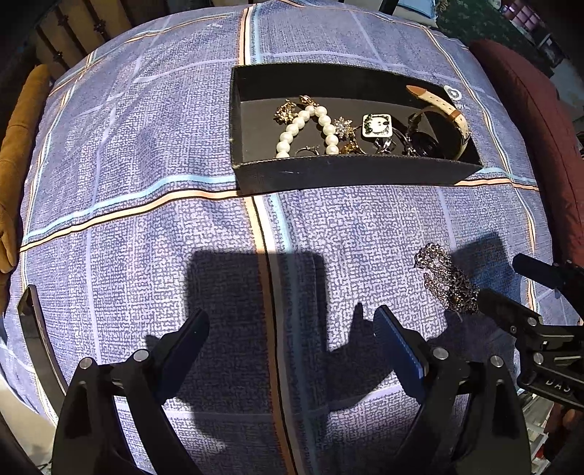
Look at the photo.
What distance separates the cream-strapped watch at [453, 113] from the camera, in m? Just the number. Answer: 0.114
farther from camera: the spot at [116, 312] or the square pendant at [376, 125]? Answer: square pendant at [376, 125]
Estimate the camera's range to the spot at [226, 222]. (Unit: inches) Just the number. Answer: 5.8
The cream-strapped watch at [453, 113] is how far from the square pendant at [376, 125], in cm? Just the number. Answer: 6.9
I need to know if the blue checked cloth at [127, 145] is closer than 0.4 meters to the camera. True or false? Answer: true
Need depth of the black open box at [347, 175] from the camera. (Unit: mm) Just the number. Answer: 143
